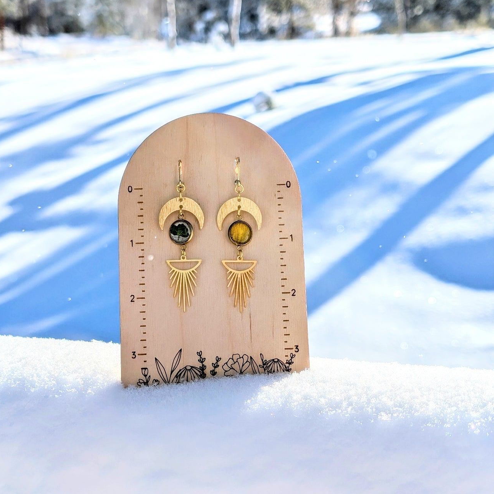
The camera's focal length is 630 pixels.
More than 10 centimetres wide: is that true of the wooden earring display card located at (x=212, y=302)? No
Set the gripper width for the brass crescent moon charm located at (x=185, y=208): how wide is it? 1.8 centimetres
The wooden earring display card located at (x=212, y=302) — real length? 12.2 centimetres
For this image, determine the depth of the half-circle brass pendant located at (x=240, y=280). 29.4 centimetres
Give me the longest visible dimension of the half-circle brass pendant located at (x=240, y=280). 2.4 centimetres
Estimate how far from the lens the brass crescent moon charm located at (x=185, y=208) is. 29.3 centimetres
